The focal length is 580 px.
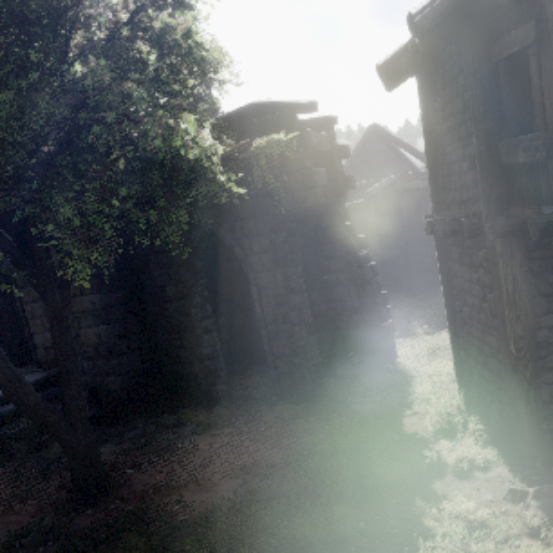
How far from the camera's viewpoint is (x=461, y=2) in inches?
274

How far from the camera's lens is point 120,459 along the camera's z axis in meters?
12.0

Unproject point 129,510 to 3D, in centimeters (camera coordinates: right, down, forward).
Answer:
(-215, 360, 948)

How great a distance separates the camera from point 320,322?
16802mm

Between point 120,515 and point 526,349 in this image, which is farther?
point 120,515

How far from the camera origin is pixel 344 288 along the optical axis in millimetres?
16112

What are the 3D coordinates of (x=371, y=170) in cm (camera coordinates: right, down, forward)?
(567, -612, 3295)

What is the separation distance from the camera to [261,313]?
13.7 metres

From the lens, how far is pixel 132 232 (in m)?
15.5

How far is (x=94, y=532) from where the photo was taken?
29.3 feet

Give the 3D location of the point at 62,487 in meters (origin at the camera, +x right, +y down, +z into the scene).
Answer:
(-3.65, 3.73, 11.15)

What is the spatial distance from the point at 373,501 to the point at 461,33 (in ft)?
21.6

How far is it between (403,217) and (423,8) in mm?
19980

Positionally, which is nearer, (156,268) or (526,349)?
(526,349)

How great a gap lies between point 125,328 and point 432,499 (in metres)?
10.2

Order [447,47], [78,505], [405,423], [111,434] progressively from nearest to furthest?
[447,47]
[78,505]
[405,423]
[111,434]

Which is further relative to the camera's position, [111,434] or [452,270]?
[111,434]

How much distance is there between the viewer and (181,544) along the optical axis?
7.98 m

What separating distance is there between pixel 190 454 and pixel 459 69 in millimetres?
8443

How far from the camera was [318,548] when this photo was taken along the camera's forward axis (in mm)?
7159

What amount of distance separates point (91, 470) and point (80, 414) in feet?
3.11

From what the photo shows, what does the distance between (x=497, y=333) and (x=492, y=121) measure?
10.3ft

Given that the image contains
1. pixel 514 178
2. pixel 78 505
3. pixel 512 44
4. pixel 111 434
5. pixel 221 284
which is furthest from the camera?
pixel 221 284
